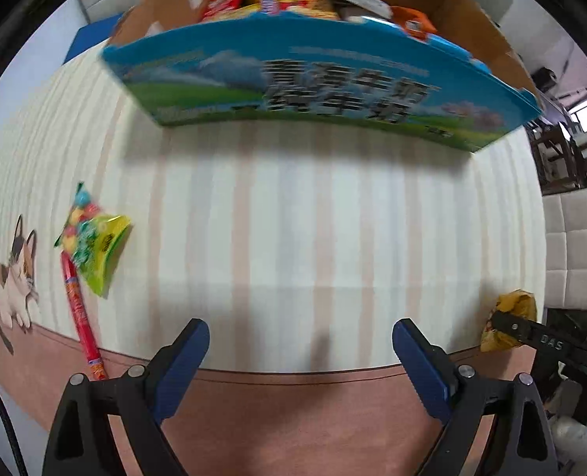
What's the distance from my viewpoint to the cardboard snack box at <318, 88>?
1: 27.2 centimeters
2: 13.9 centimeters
2
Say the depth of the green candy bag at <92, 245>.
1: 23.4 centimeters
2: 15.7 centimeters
2
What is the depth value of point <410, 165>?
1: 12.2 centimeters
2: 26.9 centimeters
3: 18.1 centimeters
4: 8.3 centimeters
3
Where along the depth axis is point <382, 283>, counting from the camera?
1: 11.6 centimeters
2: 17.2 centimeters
2
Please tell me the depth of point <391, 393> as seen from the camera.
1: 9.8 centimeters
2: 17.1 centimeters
2
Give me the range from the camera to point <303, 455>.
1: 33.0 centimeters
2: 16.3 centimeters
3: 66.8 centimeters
2
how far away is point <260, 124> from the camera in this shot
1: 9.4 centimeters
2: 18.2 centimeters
2
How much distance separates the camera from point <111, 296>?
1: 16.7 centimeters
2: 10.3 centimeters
1
